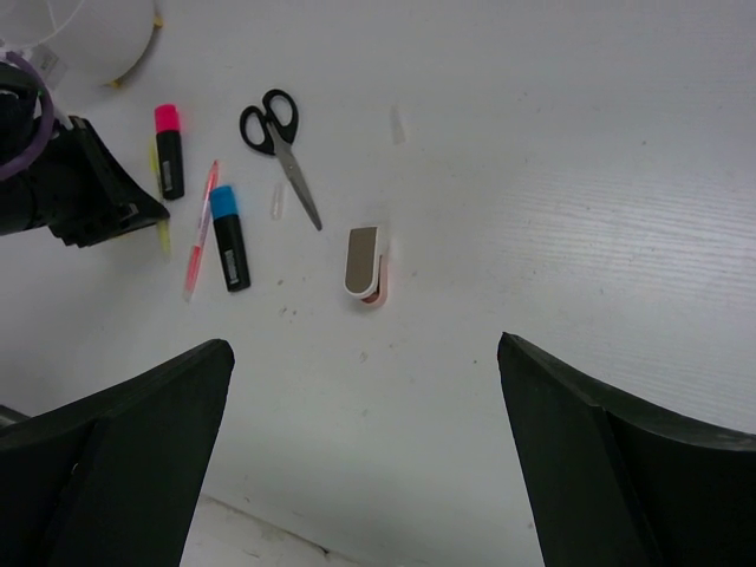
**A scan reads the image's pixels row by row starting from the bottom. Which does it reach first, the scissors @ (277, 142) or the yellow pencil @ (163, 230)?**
The yellow pencil

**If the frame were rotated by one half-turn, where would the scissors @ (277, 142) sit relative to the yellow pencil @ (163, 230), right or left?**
Left

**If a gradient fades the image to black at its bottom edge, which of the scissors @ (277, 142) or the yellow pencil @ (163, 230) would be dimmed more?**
The yellow pencil

